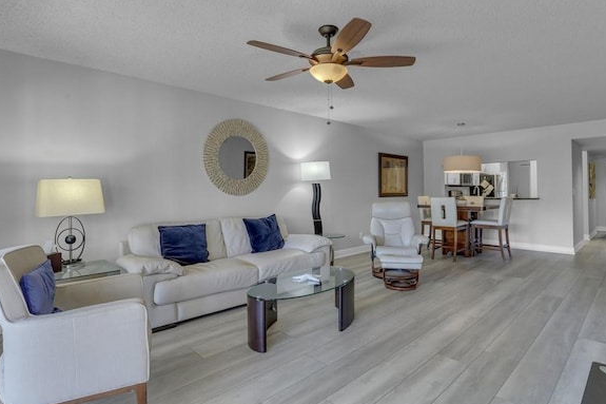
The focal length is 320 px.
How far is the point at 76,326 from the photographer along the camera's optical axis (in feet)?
5.06

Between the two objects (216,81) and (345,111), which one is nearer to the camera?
(216,81)

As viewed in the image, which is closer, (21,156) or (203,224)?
(21,156)

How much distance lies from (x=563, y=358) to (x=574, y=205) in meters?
5.24

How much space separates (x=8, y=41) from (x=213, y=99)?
192 centimetres

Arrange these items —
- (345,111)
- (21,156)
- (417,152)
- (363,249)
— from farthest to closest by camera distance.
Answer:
(417,152), (363,249), (345,111), (21,156)

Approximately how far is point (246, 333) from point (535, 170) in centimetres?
639

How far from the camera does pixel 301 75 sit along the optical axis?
11.4 ft

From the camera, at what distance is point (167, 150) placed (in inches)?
148

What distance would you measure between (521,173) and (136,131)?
6.87 metres

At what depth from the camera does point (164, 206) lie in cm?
374

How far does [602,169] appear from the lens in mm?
8611

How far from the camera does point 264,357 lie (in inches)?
91.7

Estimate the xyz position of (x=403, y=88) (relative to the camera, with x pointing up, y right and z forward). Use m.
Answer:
(1.38, 1.22, 3.89)

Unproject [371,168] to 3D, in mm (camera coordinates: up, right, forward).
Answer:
(674, 1378, 6445)

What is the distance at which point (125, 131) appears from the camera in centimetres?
348

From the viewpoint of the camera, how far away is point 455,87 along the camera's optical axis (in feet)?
12.7

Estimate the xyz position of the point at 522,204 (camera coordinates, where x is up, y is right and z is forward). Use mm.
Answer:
(-45, 4452, 6453)

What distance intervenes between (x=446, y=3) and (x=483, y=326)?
8.36ft

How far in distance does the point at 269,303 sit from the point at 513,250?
5715 millimetres

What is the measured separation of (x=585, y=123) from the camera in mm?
5678

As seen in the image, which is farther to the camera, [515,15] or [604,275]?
[604,275]

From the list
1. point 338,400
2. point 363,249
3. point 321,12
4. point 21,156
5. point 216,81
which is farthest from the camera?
point 363,249
